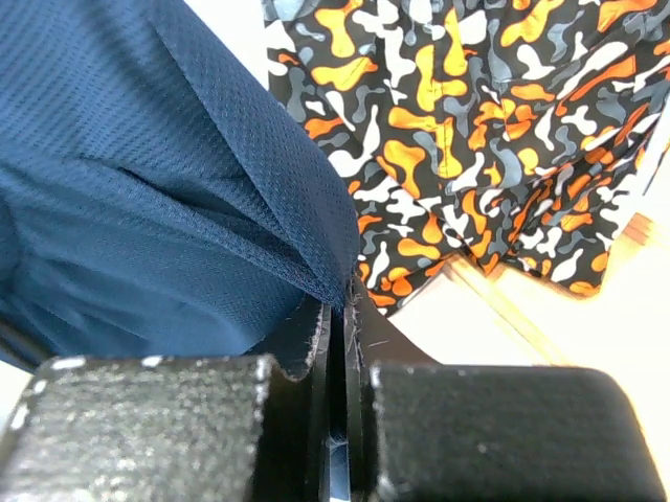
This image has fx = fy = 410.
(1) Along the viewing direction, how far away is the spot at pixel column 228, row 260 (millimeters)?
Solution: about 142 millimeters
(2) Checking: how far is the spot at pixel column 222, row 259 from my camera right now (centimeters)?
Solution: about 14.2 centimeters
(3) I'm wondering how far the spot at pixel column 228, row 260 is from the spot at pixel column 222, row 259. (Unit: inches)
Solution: about 0.1 inches
